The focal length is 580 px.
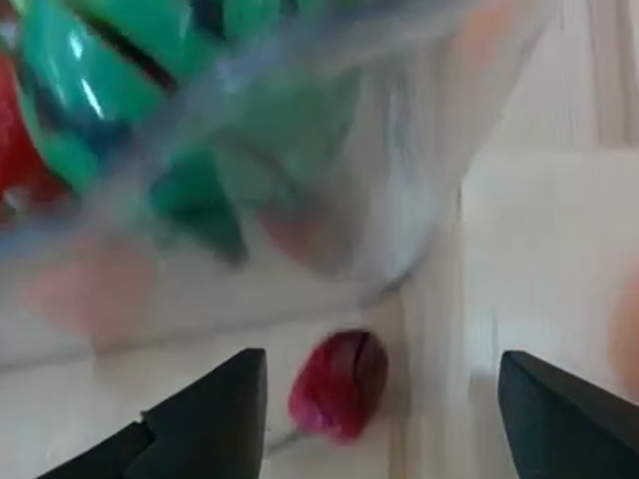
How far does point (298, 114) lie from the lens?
10.0 cm

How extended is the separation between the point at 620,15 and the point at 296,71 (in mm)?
101

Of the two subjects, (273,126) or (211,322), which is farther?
(211,322)

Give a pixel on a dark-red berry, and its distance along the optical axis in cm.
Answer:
[342,384], 11.6 cm

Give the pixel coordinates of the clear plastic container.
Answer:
(292, 216)

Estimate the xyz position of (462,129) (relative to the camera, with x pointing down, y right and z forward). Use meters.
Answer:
(-0.027, 0.036, 0.143)

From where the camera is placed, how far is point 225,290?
13.8 cm

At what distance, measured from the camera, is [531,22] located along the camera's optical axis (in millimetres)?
150

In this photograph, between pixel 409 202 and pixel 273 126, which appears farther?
pixel 409 202

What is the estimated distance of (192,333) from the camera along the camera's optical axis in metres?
0.14

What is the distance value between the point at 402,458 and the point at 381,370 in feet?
0.07

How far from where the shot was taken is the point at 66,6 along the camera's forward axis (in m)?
0.09

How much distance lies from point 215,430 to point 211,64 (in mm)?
53

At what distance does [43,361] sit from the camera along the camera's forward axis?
139mm

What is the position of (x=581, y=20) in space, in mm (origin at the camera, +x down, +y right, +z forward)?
(-56, 67, 149)

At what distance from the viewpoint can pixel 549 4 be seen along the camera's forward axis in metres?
0.15

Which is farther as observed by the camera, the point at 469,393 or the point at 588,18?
the point at 588,18

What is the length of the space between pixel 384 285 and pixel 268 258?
2.9cm

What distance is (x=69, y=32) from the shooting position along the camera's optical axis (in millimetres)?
90
